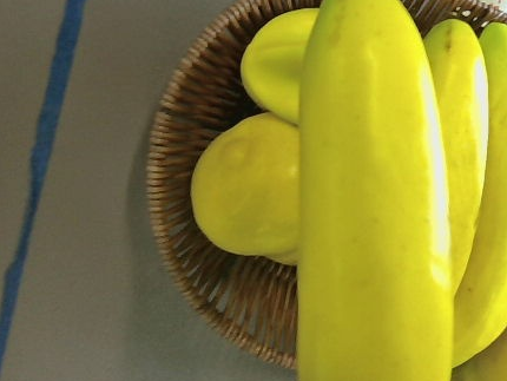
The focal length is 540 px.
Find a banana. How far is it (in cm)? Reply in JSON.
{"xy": [375, 296], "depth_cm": 12.1}
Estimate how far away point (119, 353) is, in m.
0.348
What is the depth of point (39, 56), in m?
0.319
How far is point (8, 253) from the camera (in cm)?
32.8
